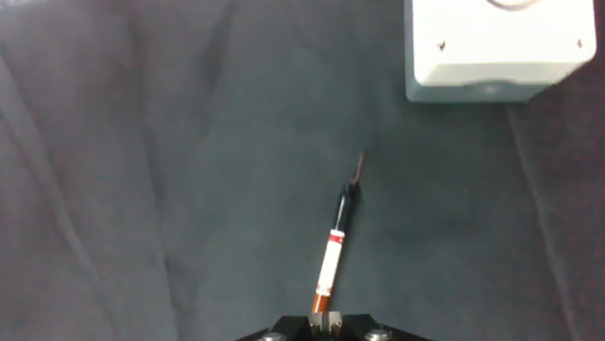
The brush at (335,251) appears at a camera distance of 0.31 metres.
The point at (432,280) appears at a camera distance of 0.31 metres.
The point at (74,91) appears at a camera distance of 0.34 metres.
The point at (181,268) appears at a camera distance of 0.32 metres.
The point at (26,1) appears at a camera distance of 0.35 metres.
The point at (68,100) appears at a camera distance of 0.34 metres.
